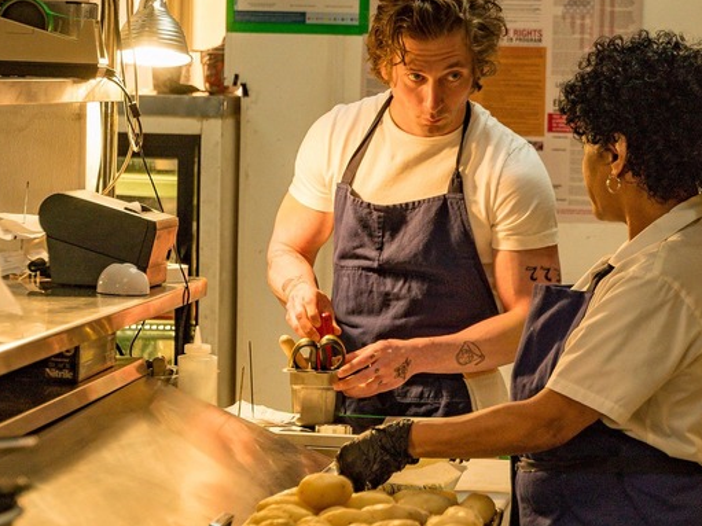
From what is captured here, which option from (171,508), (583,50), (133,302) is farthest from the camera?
(583,50)

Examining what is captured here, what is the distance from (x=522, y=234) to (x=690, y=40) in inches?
61.3

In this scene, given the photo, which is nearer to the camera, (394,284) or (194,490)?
(194,490)

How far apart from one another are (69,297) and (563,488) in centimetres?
101

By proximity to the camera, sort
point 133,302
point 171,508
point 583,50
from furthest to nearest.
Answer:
point 583,50 > point 133,302 > point 171,508

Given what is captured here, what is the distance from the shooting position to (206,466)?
225 centimetres

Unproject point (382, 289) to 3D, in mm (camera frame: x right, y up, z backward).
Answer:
(74, -61, -3083)

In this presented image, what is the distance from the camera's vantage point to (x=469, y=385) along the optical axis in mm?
3006

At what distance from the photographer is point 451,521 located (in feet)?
6.28

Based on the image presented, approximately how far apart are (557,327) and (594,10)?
229 cm

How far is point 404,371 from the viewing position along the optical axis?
9.29 feet

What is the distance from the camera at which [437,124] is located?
10.1 feet

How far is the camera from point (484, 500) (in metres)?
2.12

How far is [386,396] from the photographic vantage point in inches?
118

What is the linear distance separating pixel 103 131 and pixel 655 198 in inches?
66.2

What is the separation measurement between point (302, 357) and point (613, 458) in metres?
0.80

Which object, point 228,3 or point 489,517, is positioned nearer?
point 489,517

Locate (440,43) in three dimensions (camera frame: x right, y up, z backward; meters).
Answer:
(0.20, 0.49, -2.95)

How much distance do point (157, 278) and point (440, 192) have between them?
710 millimetres

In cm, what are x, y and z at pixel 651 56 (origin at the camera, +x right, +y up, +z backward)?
(50, 34, -217)

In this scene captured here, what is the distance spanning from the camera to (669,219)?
7.07 ft

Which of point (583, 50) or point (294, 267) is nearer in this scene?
point (294, 267)

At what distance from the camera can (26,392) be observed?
2.28m
